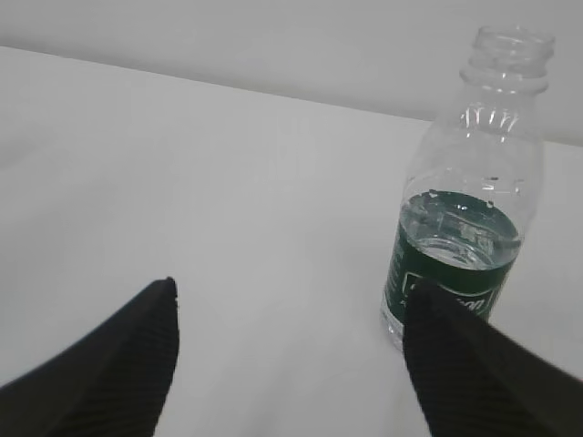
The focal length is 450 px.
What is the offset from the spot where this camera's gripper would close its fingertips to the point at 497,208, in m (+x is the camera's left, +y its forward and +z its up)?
(-0.089, 0.072, 0.023)

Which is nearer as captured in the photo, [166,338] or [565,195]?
[166,338]

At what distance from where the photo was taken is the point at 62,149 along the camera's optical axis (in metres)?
0.434

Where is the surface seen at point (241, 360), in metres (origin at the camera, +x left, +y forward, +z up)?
(0.028, 0.245, -0.087)

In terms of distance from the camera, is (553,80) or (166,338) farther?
(553,80)

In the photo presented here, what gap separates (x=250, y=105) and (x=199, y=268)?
0.273 metres

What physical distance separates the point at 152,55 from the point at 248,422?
0.530 m

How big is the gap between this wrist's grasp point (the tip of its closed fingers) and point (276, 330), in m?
0.151

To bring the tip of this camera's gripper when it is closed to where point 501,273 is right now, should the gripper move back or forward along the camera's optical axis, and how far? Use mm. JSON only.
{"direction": "forward", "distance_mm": 80}

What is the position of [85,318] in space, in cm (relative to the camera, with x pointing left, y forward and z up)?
(12.4, 26.8, -6.9)

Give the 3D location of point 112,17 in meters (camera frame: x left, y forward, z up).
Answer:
(0.242, 0.603, 0.247)

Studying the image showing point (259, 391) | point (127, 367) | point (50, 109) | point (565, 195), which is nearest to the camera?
point (127, 367)

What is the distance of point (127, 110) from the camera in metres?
0.507

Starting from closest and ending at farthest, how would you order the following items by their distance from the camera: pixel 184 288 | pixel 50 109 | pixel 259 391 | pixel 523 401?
1. pixel 523 401
2. pixel 259 391
3. pixel 184 288
4. pixel 50 109

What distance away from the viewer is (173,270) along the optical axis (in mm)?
301

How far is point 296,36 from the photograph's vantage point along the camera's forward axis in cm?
51.8

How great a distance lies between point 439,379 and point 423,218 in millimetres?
113

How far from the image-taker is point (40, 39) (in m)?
0.678

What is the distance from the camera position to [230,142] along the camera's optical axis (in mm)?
450

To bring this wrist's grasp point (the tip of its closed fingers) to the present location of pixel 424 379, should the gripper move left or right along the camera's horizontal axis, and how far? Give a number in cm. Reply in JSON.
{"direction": "right", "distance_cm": 3.2}

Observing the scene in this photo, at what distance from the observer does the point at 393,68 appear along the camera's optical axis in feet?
1.624

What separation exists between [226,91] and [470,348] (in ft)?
1.691

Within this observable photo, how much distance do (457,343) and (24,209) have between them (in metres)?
0.362

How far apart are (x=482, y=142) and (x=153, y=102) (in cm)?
42.7

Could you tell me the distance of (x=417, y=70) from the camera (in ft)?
1.595

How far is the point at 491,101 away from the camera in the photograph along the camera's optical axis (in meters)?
0.178

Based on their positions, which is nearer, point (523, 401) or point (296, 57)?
point (523, 401)
